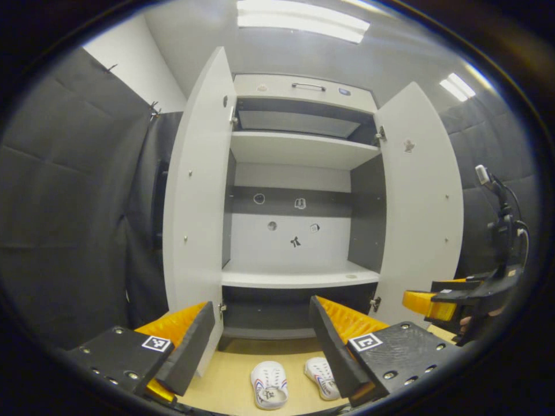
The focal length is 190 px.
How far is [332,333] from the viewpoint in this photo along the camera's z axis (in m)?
0.088

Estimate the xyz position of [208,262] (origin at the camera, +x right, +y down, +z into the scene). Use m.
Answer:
(-0.140, 0.129, 0.349)

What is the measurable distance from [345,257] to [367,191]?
324 mm

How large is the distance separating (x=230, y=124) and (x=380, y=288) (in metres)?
0.719

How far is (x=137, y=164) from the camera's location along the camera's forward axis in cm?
87.6

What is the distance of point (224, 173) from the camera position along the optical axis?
45.7 centimetres

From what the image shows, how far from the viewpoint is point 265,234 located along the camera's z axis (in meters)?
0.687

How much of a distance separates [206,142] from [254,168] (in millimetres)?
407

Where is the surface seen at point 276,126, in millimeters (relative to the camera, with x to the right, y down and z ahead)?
(2, -398, 728)

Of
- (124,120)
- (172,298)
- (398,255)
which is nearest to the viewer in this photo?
(172,298)

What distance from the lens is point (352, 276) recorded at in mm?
498

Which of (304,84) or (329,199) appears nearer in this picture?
(304,84)

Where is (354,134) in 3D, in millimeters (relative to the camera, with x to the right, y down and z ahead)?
(341, -361, 695)

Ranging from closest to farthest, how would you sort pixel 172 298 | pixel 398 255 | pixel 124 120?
1. pixel 172 298
2. pixel 398 255
3. pixel 124 120

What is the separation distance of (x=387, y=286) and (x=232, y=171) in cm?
66.0

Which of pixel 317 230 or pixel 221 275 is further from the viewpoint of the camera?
pixel 317 230

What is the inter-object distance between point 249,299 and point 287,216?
0.405 metres

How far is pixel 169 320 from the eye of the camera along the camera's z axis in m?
0.091

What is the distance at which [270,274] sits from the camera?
20.84 inches

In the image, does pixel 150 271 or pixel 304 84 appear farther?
pixel 150 271

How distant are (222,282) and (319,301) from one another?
0.382 meters

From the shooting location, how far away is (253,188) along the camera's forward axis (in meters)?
0.692

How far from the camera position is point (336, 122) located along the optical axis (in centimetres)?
66.0
